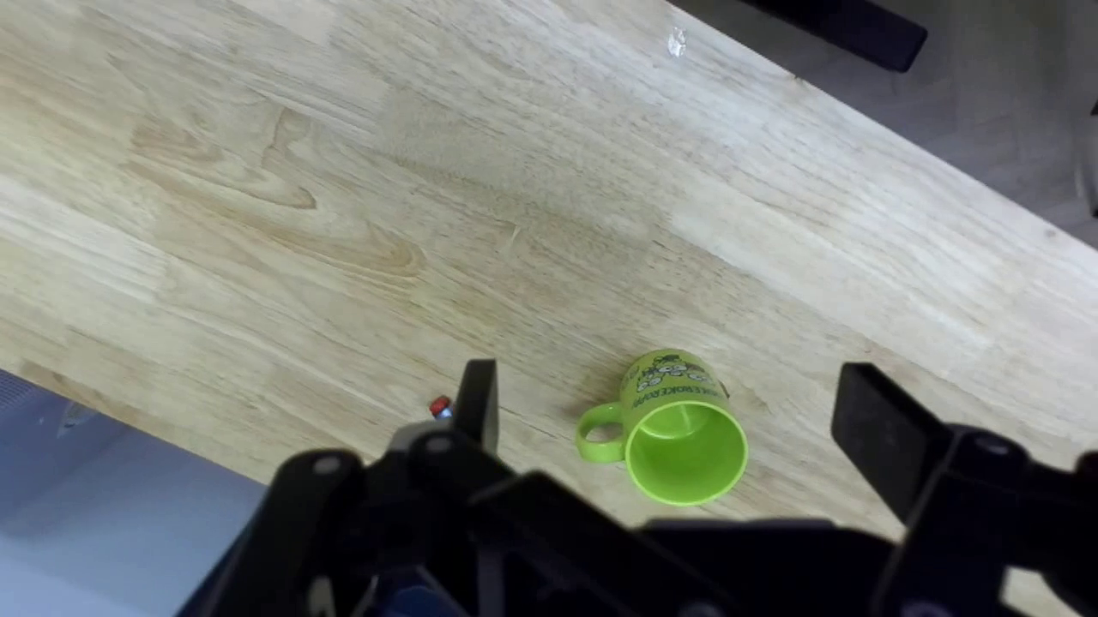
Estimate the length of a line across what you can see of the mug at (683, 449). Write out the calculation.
Actual size ≈ 11.0 cm
Endpoints: (619, 388), (727, 492)
Size in the image = √((727 − 619)² + (492 − 388)²) = 150 px
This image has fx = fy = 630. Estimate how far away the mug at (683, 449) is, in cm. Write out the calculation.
Distance = focal length × actual size / size in the image = 630 × 11.0 / 150 = 46.2 cm
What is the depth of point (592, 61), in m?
0.45
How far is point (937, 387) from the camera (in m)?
0.52
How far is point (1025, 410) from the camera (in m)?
0.53
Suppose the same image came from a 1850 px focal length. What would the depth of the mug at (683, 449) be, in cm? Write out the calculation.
Distance = focal length × actual size / size in the image = 1850 × 11.0 / 150 = 135.7 cm
